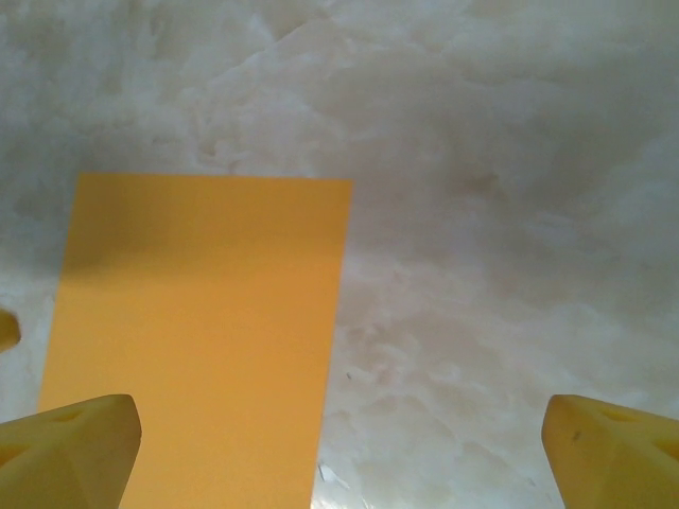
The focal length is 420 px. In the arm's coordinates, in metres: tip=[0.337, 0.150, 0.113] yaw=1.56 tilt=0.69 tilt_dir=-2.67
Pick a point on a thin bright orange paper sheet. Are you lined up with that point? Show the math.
Thin bright orange paper sheet: pixel (196, 297)
Where the gripper would land if lowered straight down: (422, 369)
Error right in the image ≈ -0.124 m
Error up in the image ≈ 0.035 m
Image right, in the arm's axes = (cos(yaw), sin(yaw)) = (cos(1.56), sin(1.56)) = (0.011, 1.000)
Image up, in the arm's axes = (-sin(yaw), cos(yaw)) = (-1.000, 0.011)
Move = error right × image right + error up × image up = -0.124 × (0.011, 1.000) + 0.035 × (-1.000, 0.011) = (-0.036, -0.124) m
Goal = tip + move = (0.337, 0.150) + (-0.036, -0.124) = (0.301, 0.026) m
Distance to move = √((-0.036)² + (-0.124)²) = 0.129 m
Lined up (within 0.02 m)? 0.129 ≥ 0.02, so no
